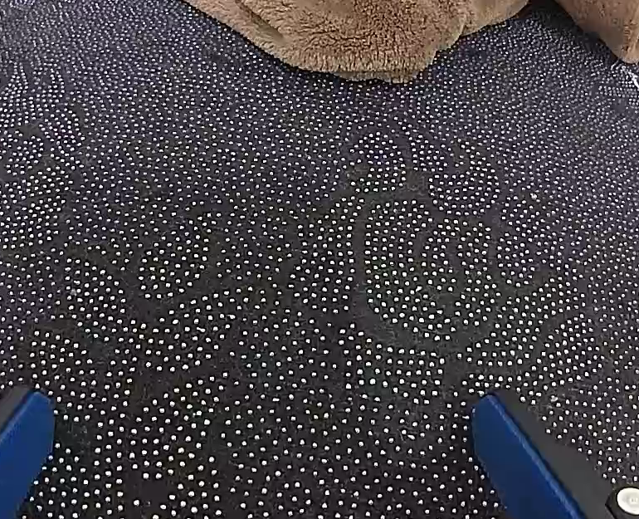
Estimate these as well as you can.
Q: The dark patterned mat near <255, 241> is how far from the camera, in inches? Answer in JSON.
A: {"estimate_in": 6.2}
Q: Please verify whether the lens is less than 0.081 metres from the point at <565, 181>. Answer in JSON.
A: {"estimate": false}
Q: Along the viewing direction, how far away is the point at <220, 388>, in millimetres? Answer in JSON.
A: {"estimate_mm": 134}
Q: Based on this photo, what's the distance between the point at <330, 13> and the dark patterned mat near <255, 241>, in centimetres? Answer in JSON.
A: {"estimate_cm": 10.1}
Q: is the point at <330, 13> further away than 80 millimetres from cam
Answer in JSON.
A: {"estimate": true}
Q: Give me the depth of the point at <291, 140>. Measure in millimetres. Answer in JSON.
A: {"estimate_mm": 181}
